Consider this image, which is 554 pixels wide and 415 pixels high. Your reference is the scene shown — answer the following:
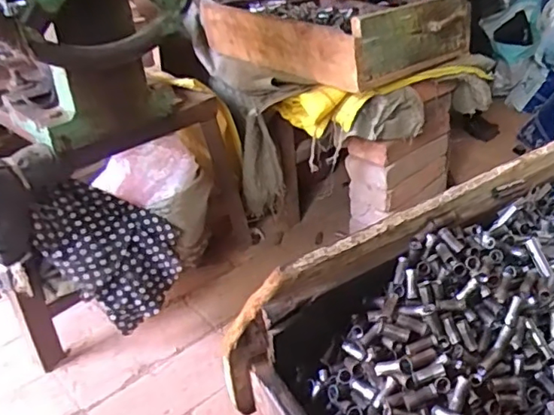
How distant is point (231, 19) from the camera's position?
1152mm

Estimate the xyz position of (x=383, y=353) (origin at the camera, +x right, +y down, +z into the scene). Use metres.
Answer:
(0.087, 0.118, 0.437)

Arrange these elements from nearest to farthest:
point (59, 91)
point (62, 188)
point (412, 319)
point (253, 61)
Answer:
point (412, 319), point (59, 91), point (62, 188), point (253, 61)

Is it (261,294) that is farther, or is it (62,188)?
(62,188)

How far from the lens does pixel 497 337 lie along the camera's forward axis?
42.6 cm

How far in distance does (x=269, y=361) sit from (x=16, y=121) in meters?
0.683

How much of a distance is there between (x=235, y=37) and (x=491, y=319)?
2.943 ft

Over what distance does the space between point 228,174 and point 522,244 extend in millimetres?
880

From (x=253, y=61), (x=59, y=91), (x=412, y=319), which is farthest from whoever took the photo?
(x=253, y=61)

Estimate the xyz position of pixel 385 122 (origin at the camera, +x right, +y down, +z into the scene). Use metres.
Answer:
(0.214, -0.166, 1.044)

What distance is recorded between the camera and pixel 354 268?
462 millimetres

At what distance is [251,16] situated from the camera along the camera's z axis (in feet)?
3.583

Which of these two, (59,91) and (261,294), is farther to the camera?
(59,91)

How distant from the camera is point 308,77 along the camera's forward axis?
1.028 meters

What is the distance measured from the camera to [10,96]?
94.6cm

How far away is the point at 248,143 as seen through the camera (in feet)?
3.972

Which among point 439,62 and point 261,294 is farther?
point 439,62

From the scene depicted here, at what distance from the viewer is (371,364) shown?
1.410 feet

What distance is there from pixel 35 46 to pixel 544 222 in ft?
2.207

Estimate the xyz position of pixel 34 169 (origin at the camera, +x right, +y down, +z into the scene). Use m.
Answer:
(-0.333, -0.057, 0.901)

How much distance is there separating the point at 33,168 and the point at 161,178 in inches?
8.10

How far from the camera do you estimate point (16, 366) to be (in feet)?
3.535

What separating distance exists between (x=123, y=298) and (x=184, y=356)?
16.9cm
